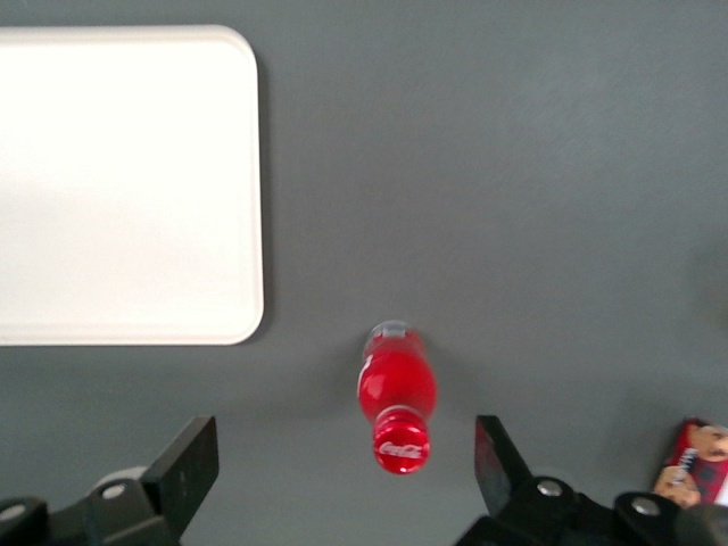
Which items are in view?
Pale tray, red Coca-Cola bottle, red printed package, black gripper fingers.
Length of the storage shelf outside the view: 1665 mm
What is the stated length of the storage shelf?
The stated length of the storage shelf is 1665 mm.
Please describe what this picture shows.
The picture shows a grey surface viewed from above, with a pale rounded tray at the upper left, a small red Coca-Cola bottle between dark gripper fingers, and a partly visible red package at the right edge.
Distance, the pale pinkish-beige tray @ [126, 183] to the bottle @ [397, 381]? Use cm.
I get 29 centimetres.
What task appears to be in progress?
The gripper appears to be approaching the small red bottle, possibly to pick it up.
